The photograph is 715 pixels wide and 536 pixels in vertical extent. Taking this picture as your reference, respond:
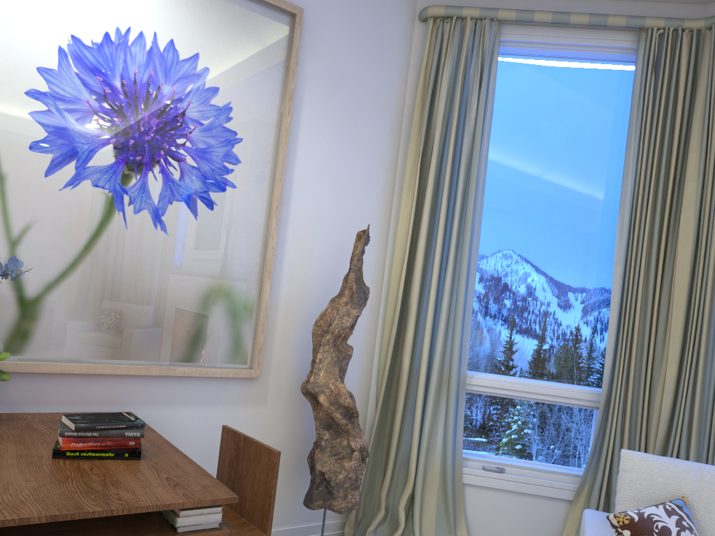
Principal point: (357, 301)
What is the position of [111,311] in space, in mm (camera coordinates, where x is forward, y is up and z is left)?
(2112, -36, 841)

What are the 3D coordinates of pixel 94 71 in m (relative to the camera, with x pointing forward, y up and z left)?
(2.03, 0.75, 0.86)

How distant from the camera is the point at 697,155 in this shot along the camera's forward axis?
2526mm

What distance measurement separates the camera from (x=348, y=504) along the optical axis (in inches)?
93.5

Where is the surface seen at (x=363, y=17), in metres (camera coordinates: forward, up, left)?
(2.62, 1.21, -0.03)

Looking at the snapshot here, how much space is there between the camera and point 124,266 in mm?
2126

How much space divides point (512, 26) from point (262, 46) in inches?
44.4

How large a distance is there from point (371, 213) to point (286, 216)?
0.42 m

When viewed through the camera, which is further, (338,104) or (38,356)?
(338,104)

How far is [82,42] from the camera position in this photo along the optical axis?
200 cm

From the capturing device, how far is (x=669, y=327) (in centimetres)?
254

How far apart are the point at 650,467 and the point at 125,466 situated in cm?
157

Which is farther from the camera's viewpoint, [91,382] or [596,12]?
[596,12]

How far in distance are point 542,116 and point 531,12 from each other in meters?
0.43

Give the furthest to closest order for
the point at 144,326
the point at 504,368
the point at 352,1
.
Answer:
the point at 504,368 → the point at 352,1 → the point at 144,326

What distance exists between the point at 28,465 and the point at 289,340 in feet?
3.92

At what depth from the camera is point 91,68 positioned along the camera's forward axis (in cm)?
202

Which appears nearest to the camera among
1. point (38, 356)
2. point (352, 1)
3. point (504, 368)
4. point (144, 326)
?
point (38, 356)

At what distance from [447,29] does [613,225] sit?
113 centimetres

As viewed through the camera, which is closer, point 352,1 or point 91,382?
point 91,382

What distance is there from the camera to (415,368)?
2.73 m

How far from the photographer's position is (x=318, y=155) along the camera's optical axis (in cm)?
255

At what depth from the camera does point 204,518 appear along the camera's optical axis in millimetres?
1415
